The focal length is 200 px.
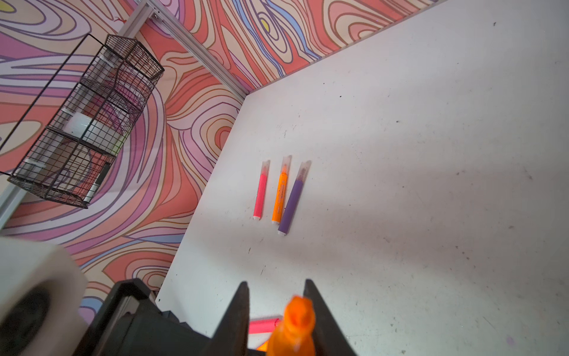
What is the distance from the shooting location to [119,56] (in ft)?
1.74

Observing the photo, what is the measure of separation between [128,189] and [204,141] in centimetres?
27.5

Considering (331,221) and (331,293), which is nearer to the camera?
(331,293)

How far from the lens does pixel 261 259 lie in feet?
1.20

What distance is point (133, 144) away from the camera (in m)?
0.59

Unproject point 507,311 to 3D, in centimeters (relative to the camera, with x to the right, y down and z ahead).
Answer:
(19.1, 10.2, 16.2)

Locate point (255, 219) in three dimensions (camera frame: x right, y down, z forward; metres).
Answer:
(-0.038, 0.085, 0.425)

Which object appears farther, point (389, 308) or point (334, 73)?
point (334, 73)

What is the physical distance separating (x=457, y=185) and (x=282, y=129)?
1.170ft

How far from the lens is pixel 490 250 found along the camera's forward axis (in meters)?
0.18

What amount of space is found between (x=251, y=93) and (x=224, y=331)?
812 mm

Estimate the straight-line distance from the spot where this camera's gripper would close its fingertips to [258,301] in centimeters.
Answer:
27.7

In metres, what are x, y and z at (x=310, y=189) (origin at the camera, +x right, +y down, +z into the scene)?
(0.067, 0.021, 0.356)

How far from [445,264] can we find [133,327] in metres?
0.26

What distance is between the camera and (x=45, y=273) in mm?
55

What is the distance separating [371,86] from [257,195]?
298 millimetres

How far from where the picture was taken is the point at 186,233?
62.2cm

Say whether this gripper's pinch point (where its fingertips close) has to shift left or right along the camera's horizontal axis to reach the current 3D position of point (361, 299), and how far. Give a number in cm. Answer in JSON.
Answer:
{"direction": "right", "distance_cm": 10.5}

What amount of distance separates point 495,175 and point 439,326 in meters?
0.15

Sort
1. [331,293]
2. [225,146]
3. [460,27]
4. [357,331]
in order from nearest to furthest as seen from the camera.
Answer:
[357,331] → [331,293] → [460,27] → [225,146]

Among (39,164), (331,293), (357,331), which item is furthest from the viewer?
(39,164)

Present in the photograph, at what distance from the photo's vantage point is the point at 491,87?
0.23m

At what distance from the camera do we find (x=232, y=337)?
6.3 centimetres

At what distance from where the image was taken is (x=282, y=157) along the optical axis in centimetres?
45.1

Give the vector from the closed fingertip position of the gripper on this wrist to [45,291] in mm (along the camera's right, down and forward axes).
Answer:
(-65, -19, -37)

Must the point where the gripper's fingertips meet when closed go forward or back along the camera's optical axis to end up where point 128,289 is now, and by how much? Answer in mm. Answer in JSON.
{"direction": "forward", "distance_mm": 31}
